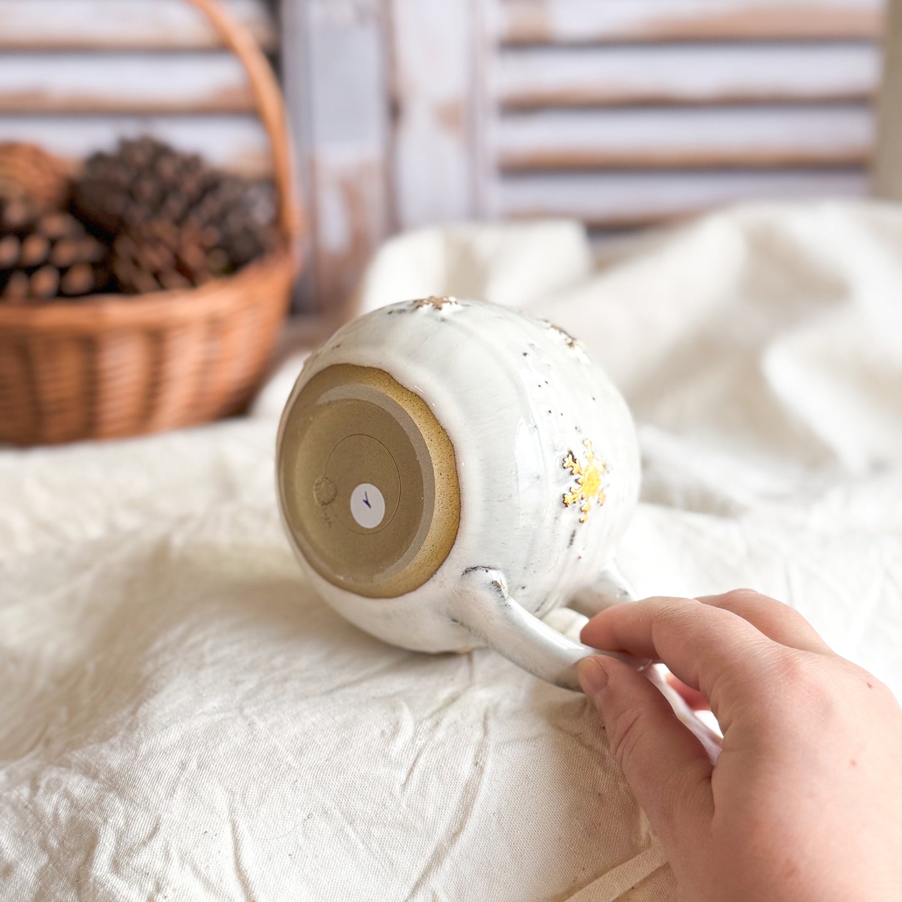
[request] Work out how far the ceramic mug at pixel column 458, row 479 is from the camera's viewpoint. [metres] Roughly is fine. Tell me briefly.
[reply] The depth of the ceramic mug at pixel column 458, row 479 is 0.35 m.
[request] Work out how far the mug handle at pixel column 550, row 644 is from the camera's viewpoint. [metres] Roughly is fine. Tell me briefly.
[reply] The depth of the mug handle at pixel column 550, row 644 is 0.35 m.
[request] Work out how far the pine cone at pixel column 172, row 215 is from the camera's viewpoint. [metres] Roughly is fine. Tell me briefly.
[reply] The depth of the pine cone at pixel column 172, row 215 is 0.62 m.
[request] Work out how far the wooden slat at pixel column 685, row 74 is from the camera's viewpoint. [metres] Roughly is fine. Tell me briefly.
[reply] The depth of the wooden slat at pixel column 685, row 74 is 0.80 m.
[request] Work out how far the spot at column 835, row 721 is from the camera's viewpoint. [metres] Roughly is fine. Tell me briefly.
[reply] The depth of the spot at column 835, row 721 is 0.30 m.
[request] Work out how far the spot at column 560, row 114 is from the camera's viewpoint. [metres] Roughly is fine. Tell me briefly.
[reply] The depth of the spot at column 560, row 114 is 0.81 m.
